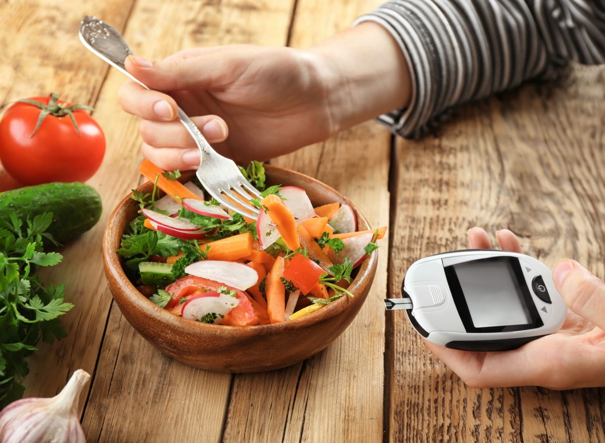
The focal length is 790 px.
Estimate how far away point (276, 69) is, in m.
0.57
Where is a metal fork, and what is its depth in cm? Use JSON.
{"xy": [212, 161], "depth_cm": 51.8}
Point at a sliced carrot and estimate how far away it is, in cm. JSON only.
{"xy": [276, 293], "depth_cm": 44.1}
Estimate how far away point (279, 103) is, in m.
0.60
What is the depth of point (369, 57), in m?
0.66
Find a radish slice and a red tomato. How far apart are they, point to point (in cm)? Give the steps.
Radish slice: pixel (225, 273), depth ≈ 44.0 cm
Red tomato: pixel (204, 283), depth ≈ 44.2 cm
Offset across the image ≈ 1.3 cm
Depth offset = 44.2 − 44.0 = 0.2 cm
Distance = √(offset across the image² + depth offset²) = √(1.3² + 0.2²) = 1.3 cm
